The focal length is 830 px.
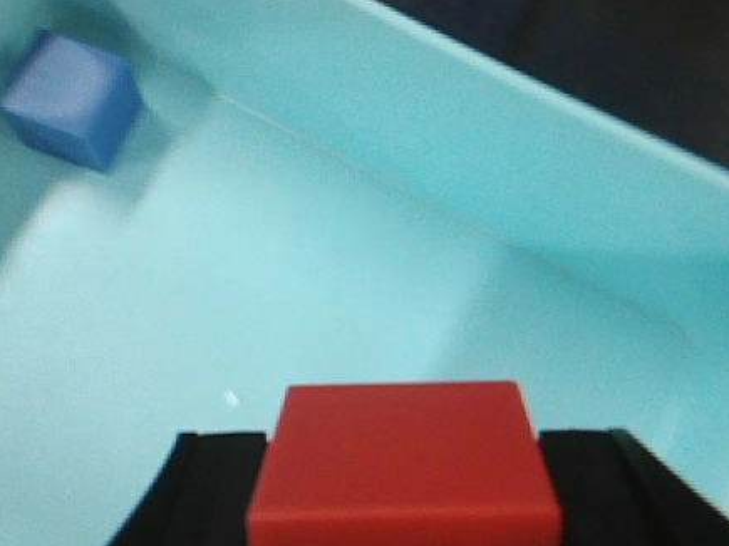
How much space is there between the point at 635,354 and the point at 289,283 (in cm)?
14.3

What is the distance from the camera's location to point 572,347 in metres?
0.331

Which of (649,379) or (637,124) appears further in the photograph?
(637,124)

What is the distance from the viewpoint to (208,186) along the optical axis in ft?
1.106

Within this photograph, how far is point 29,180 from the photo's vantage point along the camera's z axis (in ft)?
1.086

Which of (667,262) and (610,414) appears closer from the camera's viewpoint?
(667,262)

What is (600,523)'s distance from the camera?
9.2cm

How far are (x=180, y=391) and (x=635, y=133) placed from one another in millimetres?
186

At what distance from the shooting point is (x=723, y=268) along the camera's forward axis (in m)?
0.275

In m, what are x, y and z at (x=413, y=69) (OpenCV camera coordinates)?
(0.015, -0.064, 0.261)

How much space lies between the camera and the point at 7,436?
305 millimetres

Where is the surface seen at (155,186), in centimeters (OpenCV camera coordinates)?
(-8.4, -3.5, 33.6)

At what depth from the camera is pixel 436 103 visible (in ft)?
0.886

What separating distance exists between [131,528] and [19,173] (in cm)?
26.9

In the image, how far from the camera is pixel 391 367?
323mm

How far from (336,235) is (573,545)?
0.831 feet

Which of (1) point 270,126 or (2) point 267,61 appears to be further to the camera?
(1) point 270,126

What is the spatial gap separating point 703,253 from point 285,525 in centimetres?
22.3

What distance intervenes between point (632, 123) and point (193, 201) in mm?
196

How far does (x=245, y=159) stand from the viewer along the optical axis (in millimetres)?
341

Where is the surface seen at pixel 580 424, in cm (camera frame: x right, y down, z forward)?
(8.5, 6.0, 32.3)

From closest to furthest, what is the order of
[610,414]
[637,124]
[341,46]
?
[341,46] → [610,414] → [637,124]

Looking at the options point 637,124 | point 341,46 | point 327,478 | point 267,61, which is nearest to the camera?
point 327,478
